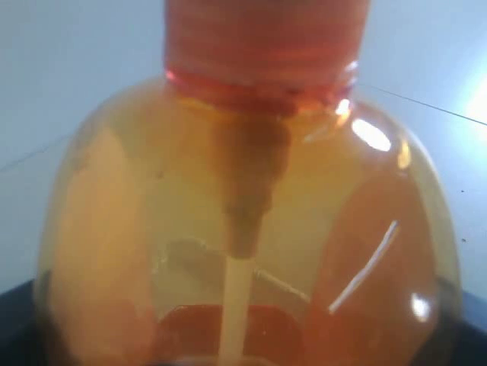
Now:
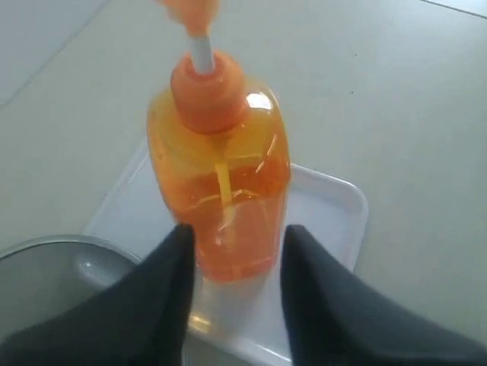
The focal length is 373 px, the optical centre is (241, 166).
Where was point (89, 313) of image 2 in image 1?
on the gripper
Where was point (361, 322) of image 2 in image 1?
on the gripper
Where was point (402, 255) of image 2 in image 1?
out of view
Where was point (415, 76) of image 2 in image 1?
out of view
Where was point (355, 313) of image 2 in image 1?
on the gripper
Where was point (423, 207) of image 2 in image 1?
out of view
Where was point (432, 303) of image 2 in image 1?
out of view
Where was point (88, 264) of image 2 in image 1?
out of view
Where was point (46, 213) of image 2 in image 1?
out of view
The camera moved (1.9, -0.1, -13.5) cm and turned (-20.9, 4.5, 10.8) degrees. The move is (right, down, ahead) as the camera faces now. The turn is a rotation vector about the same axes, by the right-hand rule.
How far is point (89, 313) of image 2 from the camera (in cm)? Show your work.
Same point in image 1: it moves with the camera, so can't triangulate
Depth ≈ 7.5 cm
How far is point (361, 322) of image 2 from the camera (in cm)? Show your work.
Same point in image 1: it moves with the camera, so can't triangulate
Depth ≈ 7.3 cm
